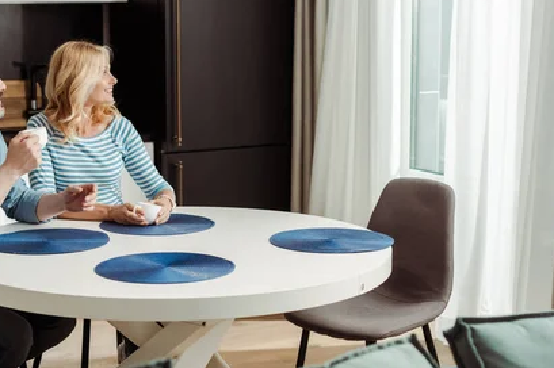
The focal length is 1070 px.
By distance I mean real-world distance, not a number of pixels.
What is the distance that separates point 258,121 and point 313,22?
525 millimetres

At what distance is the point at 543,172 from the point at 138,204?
1488 millimetres

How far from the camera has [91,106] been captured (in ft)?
11.7

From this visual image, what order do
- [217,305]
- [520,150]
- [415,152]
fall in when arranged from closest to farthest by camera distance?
[217,305] < [520,150] < [415,152]

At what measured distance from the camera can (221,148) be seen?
4.90 m

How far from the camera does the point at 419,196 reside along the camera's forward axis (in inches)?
137

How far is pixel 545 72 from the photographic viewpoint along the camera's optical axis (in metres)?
3.73

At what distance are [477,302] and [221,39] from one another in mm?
1643

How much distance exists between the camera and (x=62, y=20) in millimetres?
5052

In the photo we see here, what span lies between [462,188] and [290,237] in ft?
4.30

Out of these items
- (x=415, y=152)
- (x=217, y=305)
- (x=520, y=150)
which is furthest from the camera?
(x=415, y=152)

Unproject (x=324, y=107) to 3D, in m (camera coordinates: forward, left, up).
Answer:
(4.85, -0.21, 0.35)

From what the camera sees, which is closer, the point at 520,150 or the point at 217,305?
the point at 217,305

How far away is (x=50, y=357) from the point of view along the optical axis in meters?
4.19

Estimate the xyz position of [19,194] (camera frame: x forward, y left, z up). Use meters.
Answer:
(3.25, 0.78, -0.03)

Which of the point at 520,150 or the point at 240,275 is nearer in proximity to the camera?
the point at 240,275

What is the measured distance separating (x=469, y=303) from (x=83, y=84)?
1737 millimetres

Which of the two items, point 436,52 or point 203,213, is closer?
point 203,213

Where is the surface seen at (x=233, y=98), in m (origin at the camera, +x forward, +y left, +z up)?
(4.88, 0.20, 0.39)

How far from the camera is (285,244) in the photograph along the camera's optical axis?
2965mm

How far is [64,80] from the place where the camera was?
348 cm

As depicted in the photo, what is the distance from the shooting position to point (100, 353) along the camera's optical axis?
424 cm

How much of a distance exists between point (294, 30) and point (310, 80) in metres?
0.25
